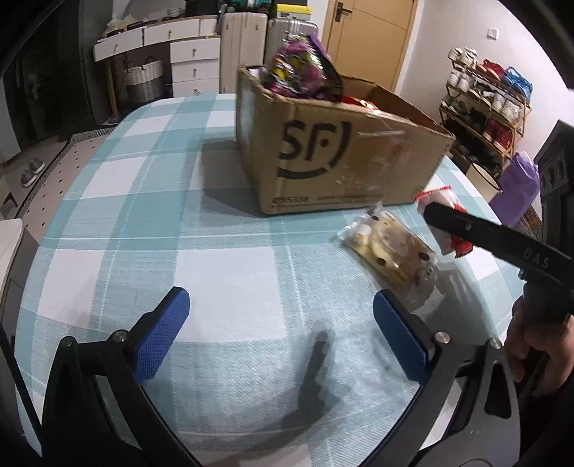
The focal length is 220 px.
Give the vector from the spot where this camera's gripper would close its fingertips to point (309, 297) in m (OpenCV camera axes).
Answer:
(0.019, 0.017, 0.028)

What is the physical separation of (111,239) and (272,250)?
0.508 feet

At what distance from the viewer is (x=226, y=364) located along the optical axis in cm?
11.8

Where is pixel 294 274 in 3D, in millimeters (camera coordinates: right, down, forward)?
(8, 36, 170)

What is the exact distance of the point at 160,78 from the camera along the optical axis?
51.74 inches

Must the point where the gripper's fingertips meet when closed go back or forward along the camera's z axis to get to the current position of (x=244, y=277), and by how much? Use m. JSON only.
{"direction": "forward", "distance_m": 0.032}

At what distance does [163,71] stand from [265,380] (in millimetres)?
2074

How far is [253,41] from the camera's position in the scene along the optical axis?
120.1 cm

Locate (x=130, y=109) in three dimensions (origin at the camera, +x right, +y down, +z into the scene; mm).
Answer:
(-1354, -1037, 1388)

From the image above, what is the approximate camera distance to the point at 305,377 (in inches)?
4.69

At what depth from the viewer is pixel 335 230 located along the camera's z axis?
203mm

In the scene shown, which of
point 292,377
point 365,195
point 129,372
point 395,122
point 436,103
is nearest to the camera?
point 129,372

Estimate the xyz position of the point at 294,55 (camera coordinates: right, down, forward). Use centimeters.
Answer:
(0.8, -13.5, 13.5)

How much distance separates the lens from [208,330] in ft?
0.430

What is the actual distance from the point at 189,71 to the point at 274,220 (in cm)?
179.6

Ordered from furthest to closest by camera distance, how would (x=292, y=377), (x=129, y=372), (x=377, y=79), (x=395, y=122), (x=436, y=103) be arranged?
(x=377, y=79) > (x=436, y=103) > (x=395, y=122) > (x=292, y=377) > (x=129, y=372)

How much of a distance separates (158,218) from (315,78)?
0.182m

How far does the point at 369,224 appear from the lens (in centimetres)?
19.4

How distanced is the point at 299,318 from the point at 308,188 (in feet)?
0.341

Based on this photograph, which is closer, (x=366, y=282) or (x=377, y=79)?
(x=366, y=282)

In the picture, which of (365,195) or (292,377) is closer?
(292,377)

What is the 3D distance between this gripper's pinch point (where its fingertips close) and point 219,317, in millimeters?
53

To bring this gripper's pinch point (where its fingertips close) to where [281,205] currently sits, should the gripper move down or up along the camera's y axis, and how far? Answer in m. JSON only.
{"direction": "up", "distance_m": 0.054}

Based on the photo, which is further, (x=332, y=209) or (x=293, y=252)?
(x=332, y=209)

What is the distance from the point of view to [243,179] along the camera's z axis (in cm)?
24.0

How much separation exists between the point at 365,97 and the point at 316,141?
0.655 feet

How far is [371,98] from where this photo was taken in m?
0.271
